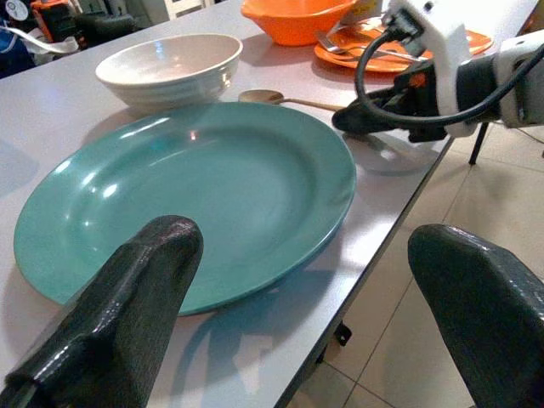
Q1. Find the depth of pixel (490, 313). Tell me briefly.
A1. Maybe 0.069 m.

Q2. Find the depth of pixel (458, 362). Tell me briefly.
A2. Maybe 0.081 m.

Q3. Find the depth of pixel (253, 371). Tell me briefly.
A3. Maybe 0.166 m.

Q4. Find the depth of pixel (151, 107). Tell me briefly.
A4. Maybe 0.335 m.

